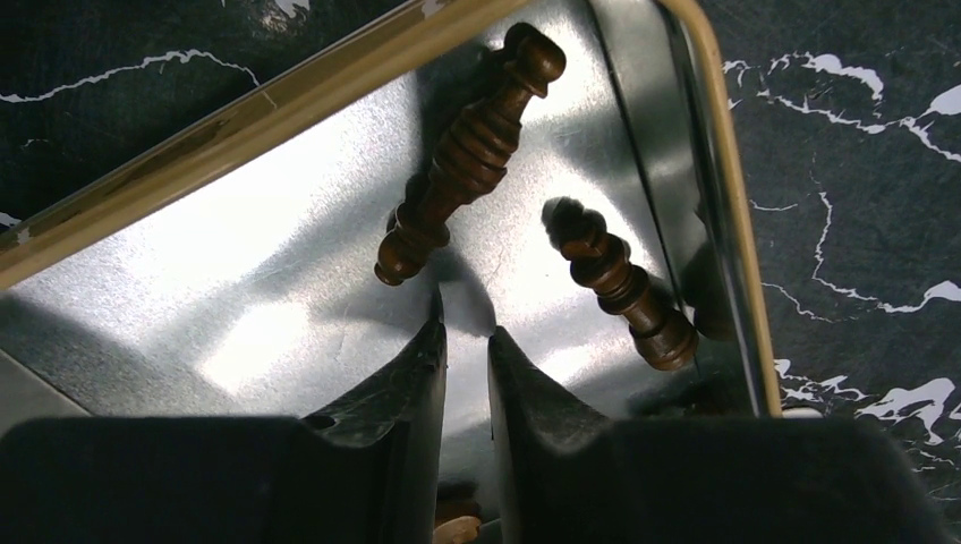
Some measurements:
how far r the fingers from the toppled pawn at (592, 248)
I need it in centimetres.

4.7 centimetres

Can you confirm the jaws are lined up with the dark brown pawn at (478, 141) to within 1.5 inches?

no

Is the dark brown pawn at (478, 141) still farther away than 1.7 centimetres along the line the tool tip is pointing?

no

